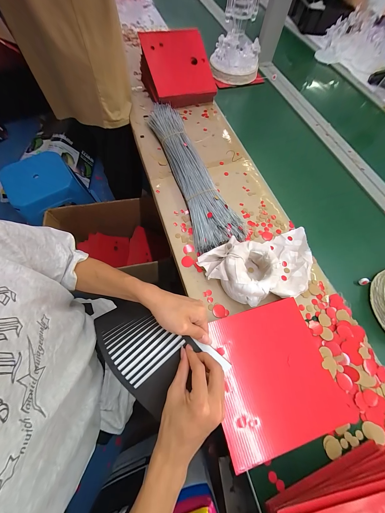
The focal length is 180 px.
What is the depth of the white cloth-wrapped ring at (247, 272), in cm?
42.4
